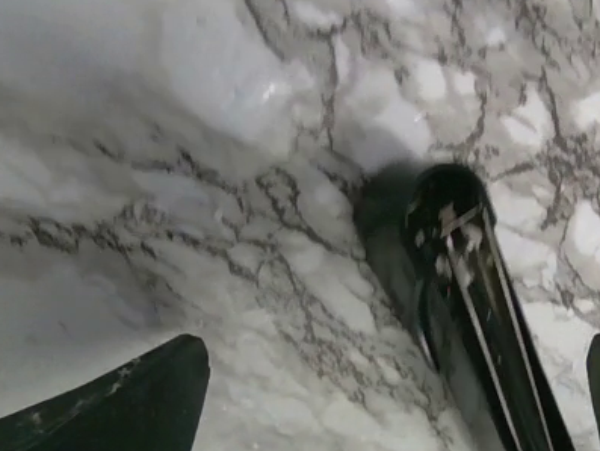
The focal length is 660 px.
Operator: Find the distance between point <29, 359> and the camera. Give it in centimeters. Digits only.
Robot: 15.8
Operator: point <280, 70> further from lens than point <309, 362>
Robot: No
Operator: depth from camera for point <508, 88>
Give it in centimeters. Digits only.
Robot: 17.7
